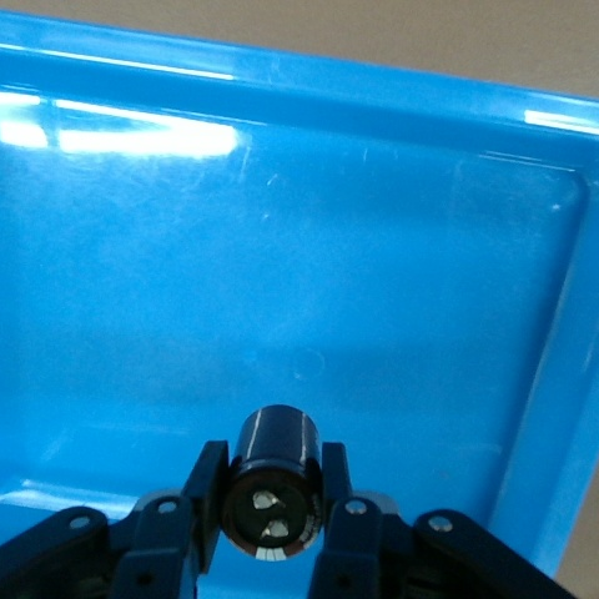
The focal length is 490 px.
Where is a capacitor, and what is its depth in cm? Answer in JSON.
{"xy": [272, 502], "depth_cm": 13.5}
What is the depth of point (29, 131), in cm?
21.3
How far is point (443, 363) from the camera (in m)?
0.244
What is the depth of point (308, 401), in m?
0.251
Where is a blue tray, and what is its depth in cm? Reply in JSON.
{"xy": [167, 236], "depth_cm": 22.6}
